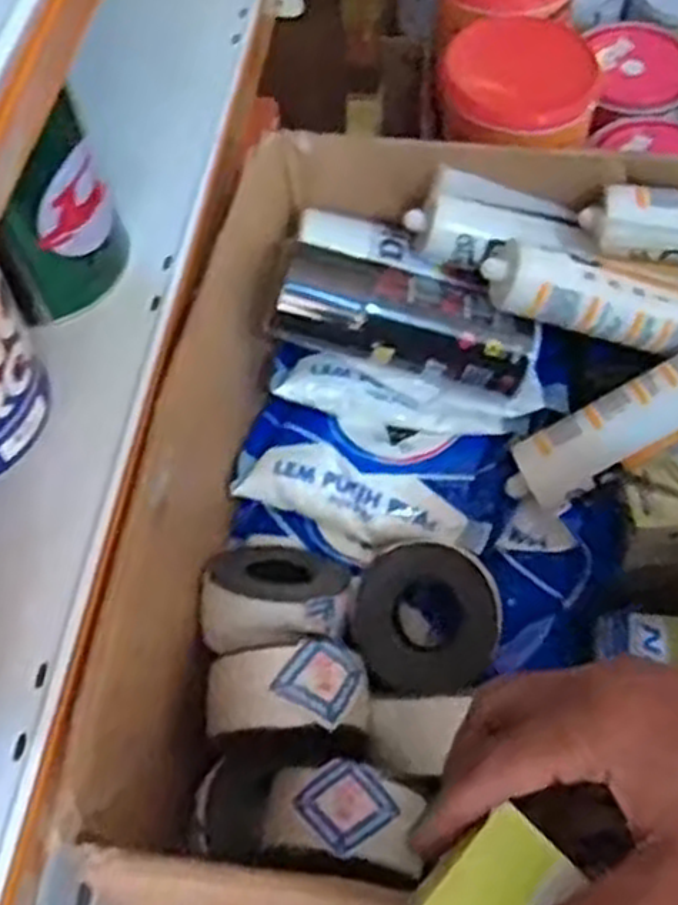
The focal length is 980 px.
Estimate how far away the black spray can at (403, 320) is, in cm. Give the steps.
Edges: (280, 282), (531, 355)
Actual size ≈ 16.7 cm
Apparent size = √((531 - 280)² + (355 - 282)²) = 261 px
Depth = focal length · actual size / apparent size = 980 · 16.7 / 261 = 62.7 cm
